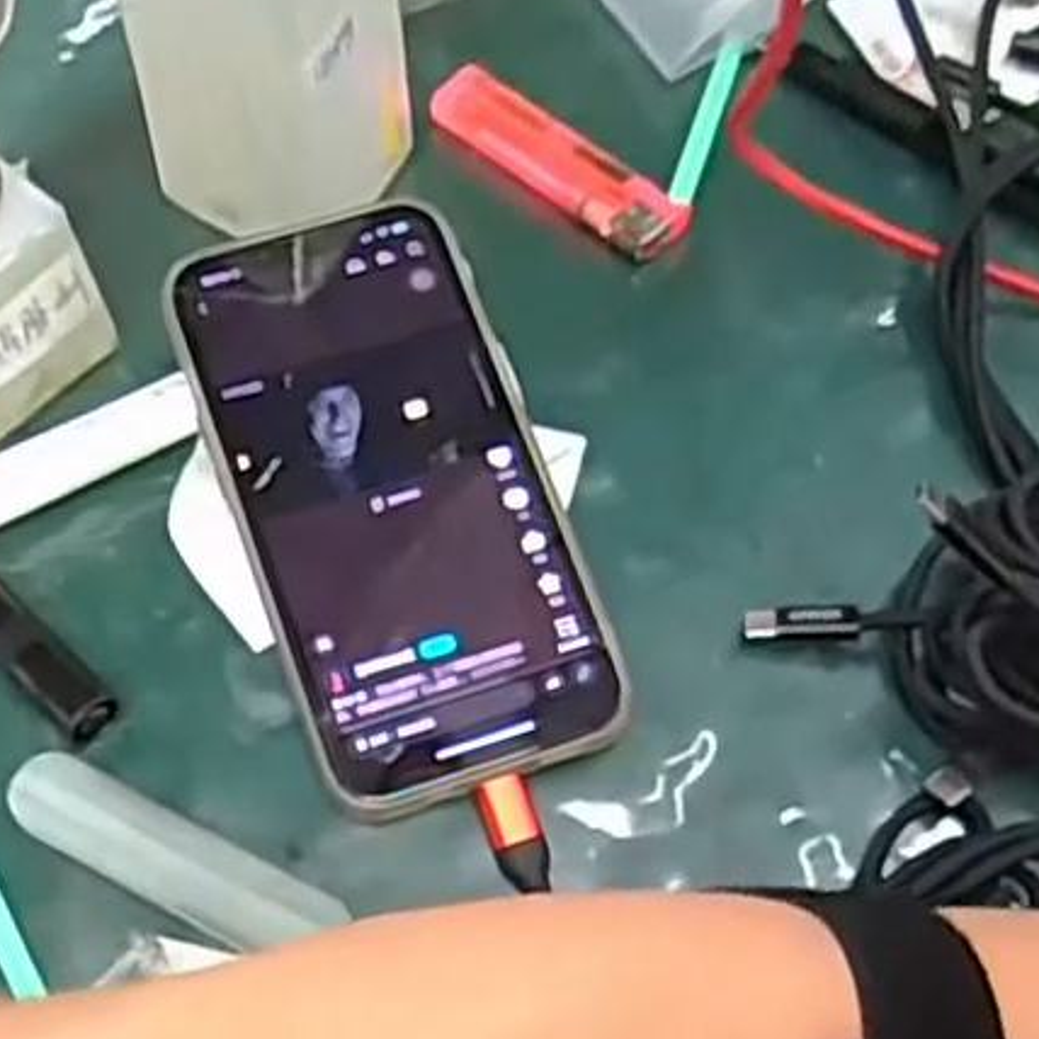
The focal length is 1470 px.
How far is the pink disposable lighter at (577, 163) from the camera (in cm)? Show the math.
Edge pixels: (438, 86), (674, 243)
Physical span ≈ 7.7 cm
Apparent span = √((674 - 438)² + (243 - 86)²) = 283 px
Distance = focal length × physical span / apparent span = 1470 × 7.7 / 283 = 40.0 cm
